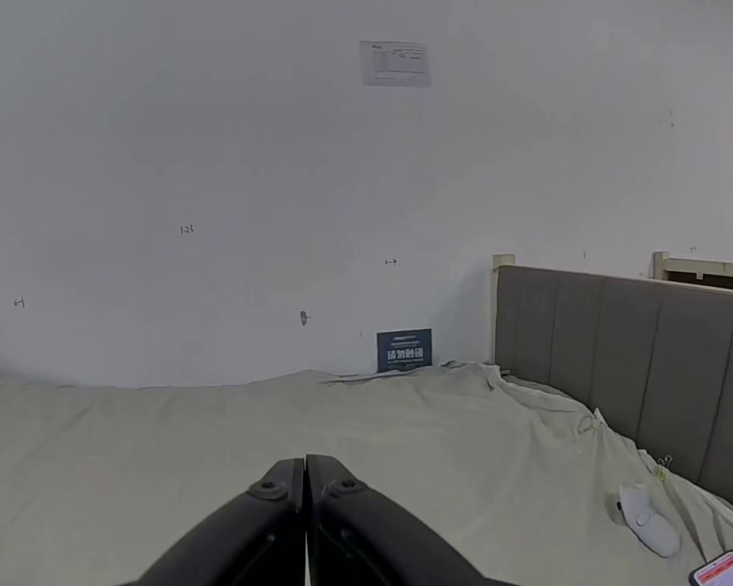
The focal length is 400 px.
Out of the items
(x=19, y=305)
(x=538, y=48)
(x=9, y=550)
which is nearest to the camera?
(x=9, y=550)

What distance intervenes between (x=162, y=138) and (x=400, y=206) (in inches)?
30.02

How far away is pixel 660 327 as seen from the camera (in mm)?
561

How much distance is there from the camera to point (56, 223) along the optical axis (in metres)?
1.019

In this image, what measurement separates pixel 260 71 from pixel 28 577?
51.81 inches

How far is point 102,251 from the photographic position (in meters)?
1.061

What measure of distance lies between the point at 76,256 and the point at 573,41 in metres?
1.954

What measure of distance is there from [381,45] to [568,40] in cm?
77.1

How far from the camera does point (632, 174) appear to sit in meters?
1.371

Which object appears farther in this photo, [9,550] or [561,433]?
[561,433]

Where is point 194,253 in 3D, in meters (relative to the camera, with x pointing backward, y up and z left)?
(-1.118, 0.118, 0.505)

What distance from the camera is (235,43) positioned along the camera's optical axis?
3.487 feet

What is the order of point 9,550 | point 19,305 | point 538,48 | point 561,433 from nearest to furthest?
point 9,550
point 561,433
point 19,305
point 538,48

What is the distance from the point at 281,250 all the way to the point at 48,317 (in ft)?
2.684

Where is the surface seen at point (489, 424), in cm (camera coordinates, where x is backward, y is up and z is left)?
(-77.5, -26.3, -25.2)

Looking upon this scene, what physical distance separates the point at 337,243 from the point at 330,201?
4.92 inches

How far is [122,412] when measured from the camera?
0.839 m

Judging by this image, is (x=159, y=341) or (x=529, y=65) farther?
(x=529, y=65)

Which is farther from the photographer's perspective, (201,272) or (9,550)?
(201,272)

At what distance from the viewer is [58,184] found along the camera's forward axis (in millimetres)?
1005

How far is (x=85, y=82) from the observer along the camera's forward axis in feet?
3.215

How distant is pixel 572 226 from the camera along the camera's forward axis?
1338 mm

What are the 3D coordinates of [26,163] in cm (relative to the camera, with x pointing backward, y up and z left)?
(-97.0, 43.5, 111.5)
